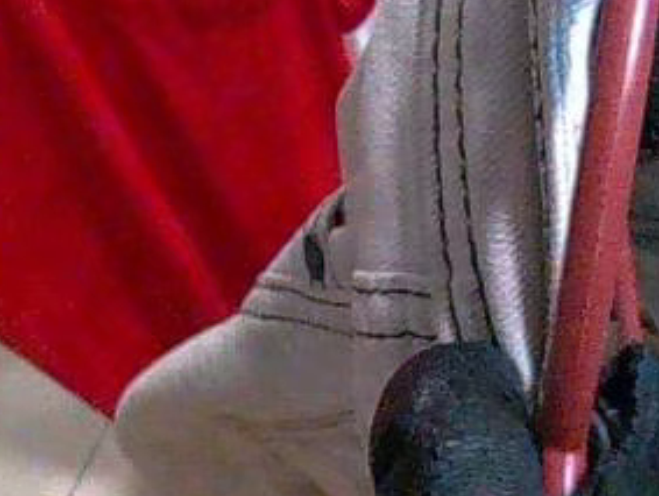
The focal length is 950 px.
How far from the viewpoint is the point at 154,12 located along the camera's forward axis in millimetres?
576

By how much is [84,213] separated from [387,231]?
539mm

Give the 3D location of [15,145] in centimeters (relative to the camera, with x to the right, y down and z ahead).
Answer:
(-18.0, -5.8, 58.4)

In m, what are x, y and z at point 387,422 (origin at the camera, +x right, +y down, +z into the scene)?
(0.005, 0.014, 0.077)

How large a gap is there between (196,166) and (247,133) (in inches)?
1.61

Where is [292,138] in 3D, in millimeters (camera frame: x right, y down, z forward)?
(-23, -73, 660)

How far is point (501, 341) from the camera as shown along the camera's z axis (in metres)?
0.09

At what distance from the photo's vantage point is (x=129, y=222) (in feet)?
2.12

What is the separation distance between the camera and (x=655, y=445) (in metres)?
0.07

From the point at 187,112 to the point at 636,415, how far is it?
0.57 m

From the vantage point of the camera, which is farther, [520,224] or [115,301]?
[115,301]

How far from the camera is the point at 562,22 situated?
0.09m

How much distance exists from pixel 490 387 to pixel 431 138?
4.5 cm

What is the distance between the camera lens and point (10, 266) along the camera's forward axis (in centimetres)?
63.3

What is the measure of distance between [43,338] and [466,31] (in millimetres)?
616

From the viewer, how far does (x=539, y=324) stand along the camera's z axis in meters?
0.09

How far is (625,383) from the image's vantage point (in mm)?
79

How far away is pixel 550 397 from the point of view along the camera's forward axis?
3.01 inches
